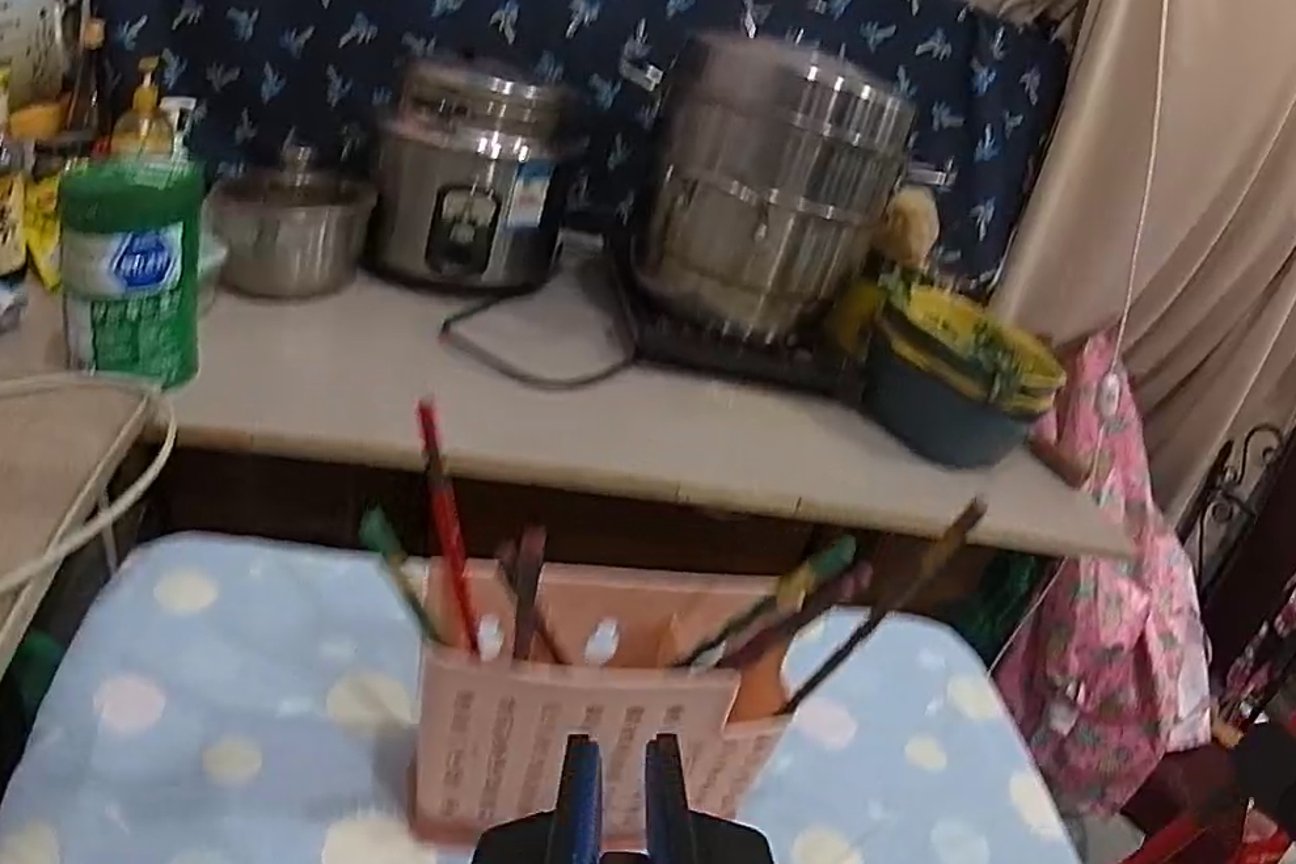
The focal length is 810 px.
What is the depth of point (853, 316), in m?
0.983
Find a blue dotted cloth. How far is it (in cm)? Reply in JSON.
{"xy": [209, 787], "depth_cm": 38.5}
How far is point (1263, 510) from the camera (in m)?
1.142
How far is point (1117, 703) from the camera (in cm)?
97.8
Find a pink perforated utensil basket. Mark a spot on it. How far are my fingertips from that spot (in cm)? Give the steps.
Where the fingertips would meet: pixel (621, 756), depth: about 13.1 cm
Pink perforated utensil basket: pixel (499, 723), depth: about 34.6 cm
Forward = object depth - fingertip depth = 34.6 - 13.1 = 21.5 cm
Right of the fingertips: about -5.4 cm
Down from the fingertips: about 4.3 cm
Distance = sqrt(forward^2 + right^2 + down^2) = sqrt(21.5^2 + (-5.4)^2 + 4.3^2) = 22.6 cm
